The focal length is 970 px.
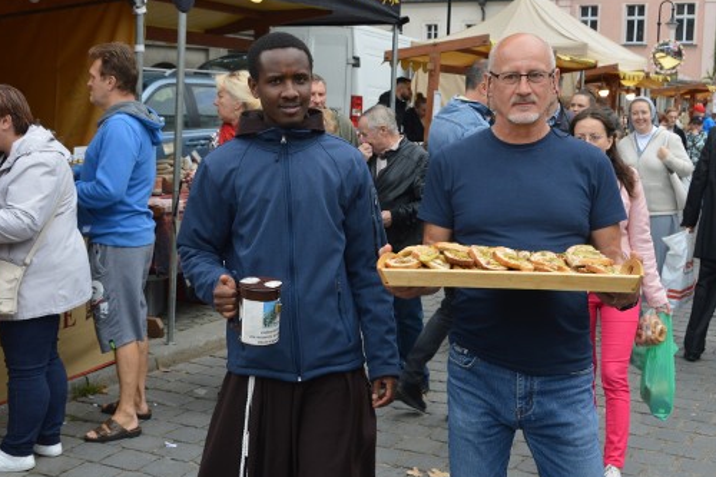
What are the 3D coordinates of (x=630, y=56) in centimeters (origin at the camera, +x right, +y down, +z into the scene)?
(510, -340, 1786)

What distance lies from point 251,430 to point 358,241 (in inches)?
26.9

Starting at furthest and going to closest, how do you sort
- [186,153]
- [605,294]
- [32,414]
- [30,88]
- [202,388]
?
[186,153] > [30,88] > [202,388] > [32,414] > [605,294]

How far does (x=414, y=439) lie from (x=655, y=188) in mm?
3083

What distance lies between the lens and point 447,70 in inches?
585

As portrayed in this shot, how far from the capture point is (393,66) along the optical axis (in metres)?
10.1

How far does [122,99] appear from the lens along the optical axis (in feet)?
16.8

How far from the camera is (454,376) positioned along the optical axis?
9.90ft

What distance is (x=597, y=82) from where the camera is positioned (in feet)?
64.7

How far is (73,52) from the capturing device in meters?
7.13

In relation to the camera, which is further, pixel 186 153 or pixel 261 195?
pixel 186 153

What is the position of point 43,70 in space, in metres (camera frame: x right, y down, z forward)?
(-2.36, -1.26, 7.33)

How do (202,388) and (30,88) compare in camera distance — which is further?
(30,88)

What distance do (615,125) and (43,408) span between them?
9.94 feet

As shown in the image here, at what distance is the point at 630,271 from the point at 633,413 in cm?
368

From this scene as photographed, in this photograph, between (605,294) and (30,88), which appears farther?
(30,88)

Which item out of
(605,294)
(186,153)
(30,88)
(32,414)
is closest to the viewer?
(605,294)

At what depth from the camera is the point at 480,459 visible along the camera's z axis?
2.98 metres

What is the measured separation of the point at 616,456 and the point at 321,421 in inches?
80.7

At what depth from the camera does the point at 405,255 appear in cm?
277

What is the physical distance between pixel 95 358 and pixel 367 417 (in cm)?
356

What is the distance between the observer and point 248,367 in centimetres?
298

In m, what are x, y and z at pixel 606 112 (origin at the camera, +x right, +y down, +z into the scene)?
(1.16, -0.59, 4.46)
